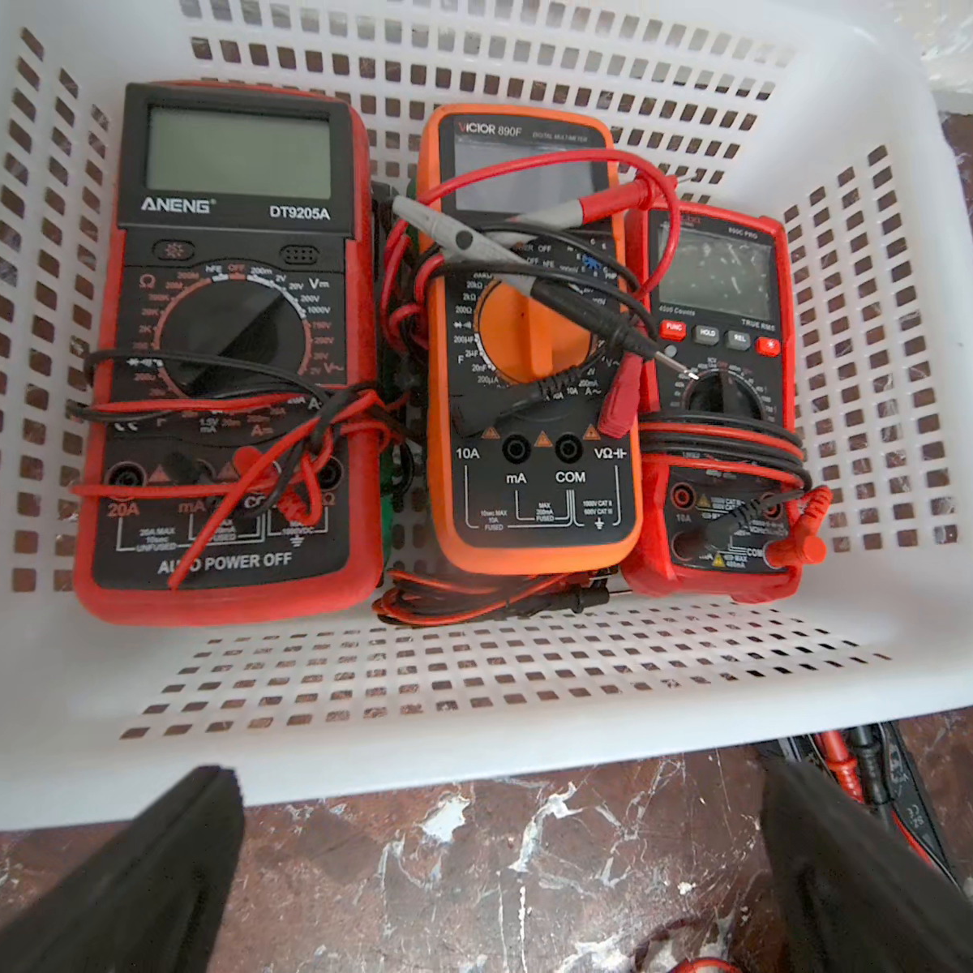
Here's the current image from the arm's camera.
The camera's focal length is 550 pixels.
To move the orange-framed multimeter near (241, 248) to the centre of the picture, should it be slid left or right? right
A puck slides from the orange-framed multimeter horizontally toward the left border of the image. Will it go over the image's central vertical line? no
